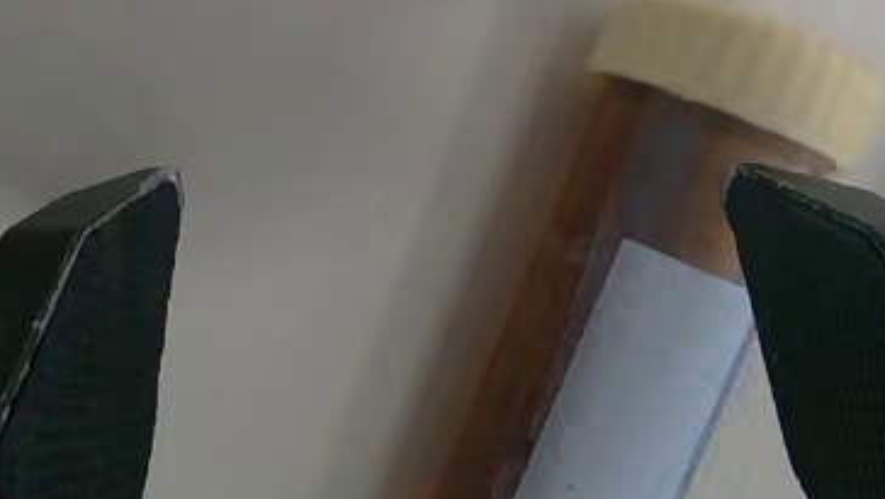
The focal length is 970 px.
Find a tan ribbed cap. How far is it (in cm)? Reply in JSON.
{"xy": [735, 59], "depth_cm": 12.0}
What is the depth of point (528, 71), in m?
0.13
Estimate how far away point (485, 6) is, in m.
0.13
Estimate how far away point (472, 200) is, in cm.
13.3
